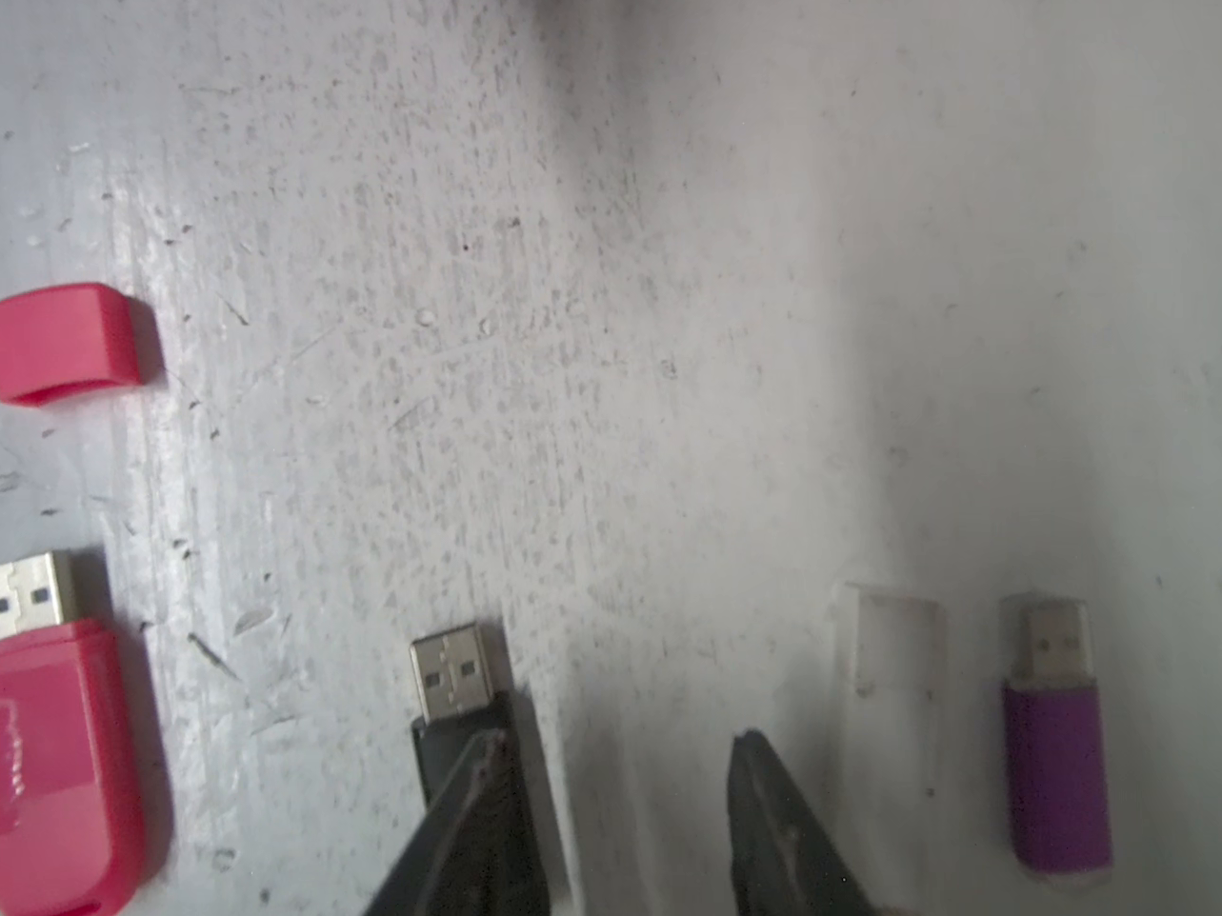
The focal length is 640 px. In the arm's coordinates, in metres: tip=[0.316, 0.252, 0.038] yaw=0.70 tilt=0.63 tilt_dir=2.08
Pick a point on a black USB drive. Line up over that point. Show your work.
Black USB drive: pixel (463, 697)
Spot straight below the gripper: (602, 714)
Offset right in the picture ≈ -0.026 m
Offset up in the picture ≈ 0.003 m
Picture right, in the arm's axes = (cos(yaw), sin(yaw)) = (cos(0.70), sin(0.70)) = (0.765, 0.644)
Picture up, in the arm's axes = (-sin(yaw), cos(yaw)) = (-0.644, 0.765)
Move = offset right × picture right + offset up × picture up = -0.026 × (0.765, 0.644) + 0.003 × (-0.644, 0.765) = (-0.022, -0.014) m
New position = tip + move = (0.316, 0.252) + (-0.022, -0.014) = (0.294, 0.238) m
Length of the move = √((-0.022)² + (-0.014)²) = 0.026 m
Lined up to begin with (within 0.02 m)? 0.026 ≥ 0.02, so no
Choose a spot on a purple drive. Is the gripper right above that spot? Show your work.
Purple drive: pixel (1056, 725)
Spot straight below the gripper: (602, 714)
Offset right in the picture ≈ 0.087 m
Offset up in the picture ≈ -0.002 m
Picture right, in the arm's axes = (cos(yaw), sin(yaw)) = (cos(0.70), sin(0.70)) = (0.765, 0.644)
Picture up, in the arm's axes = (-sin(yaw), cos(yaw)) = (-0.644, 0.765)
Move = offset right × picture right + offset up × picture up = 0.087 × (0.765, 0.644) + (-0.002) × (-0.644, 0.765) = (0.068, 0.054) m
New position = tip + move = (0.316, 0.252) + (0.068, 0.054) = (0.384, 0.306) m
Length of the move = √(0.068² + 0.054²) = 0.087 m
Lined up (within 0.02 m)? 0.087 ≥ 0.02, so no
